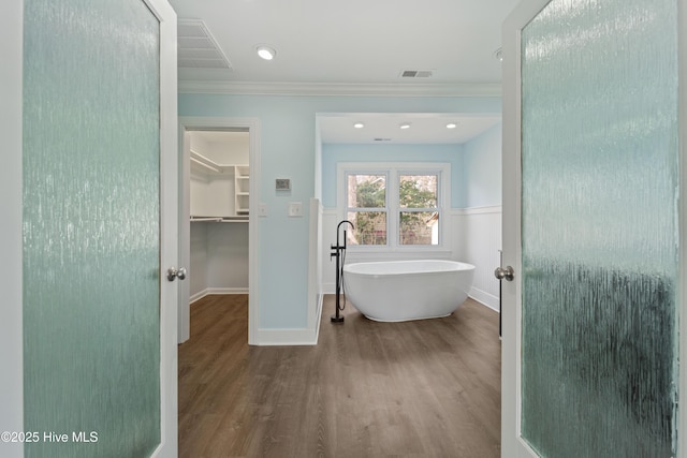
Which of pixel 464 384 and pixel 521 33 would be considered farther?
pixel 464 384

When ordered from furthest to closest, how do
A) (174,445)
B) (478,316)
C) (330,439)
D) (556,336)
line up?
(478,316)
(330,439)
(174,445)
(556,336)

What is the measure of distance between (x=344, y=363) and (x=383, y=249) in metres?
2.78

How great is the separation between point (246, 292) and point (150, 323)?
154 inches

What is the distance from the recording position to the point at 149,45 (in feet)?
3.73

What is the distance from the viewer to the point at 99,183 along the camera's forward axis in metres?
0.88

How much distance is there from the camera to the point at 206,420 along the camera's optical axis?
5.72 feet

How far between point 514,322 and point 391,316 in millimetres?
2330

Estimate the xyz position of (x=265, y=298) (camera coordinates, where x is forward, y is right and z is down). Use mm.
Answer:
(2910, -687, 616)

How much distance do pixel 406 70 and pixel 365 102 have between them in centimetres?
47

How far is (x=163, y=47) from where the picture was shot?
1.21 metres

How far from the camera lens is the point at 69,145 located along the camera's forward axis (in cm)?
78

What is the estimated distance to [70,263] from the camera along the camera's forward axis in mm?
786

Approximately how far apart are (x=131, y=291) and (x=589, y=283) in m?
1.36

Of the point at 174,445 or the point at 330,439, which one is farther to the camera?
the point at 330,439

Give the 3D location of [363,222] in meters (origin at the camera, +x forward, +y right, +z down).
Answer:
(5.16, 0.31, -0.10)

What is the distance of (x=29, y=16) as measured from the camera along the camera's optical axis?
0.66 m

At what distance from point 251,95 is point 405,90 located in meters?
1.36

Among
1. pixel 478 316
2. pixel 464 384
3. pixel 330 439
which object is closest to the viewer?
pixel 330 439

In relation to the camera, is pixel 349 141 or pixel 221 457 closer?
pixel 221 457

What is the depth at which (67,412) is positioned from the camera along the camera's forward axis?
782 mm

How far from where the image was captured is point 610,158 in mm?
844

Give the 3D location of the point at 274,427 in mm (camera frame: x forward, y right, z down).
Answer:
(1690, -355, 1018)
